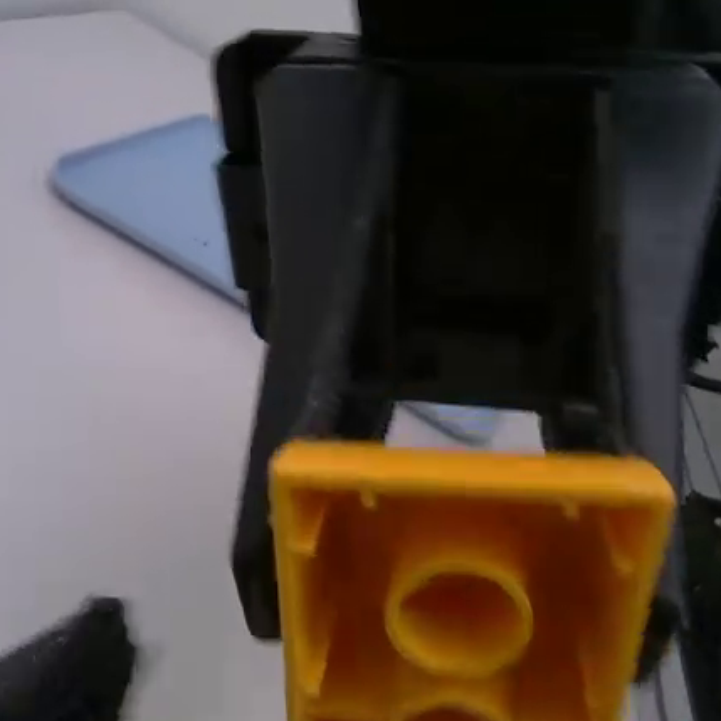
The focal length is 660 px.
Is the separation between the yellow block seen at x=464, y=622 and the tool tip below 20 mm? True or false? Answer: false
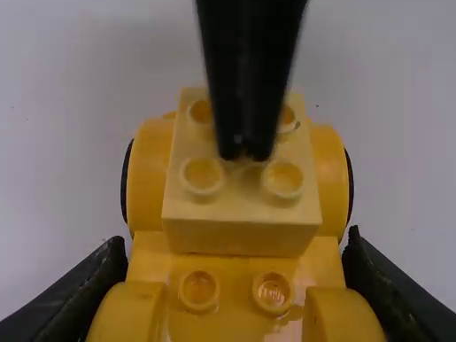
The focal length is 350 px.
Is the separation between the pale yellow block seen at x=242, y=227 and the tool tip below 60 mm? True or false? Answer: true
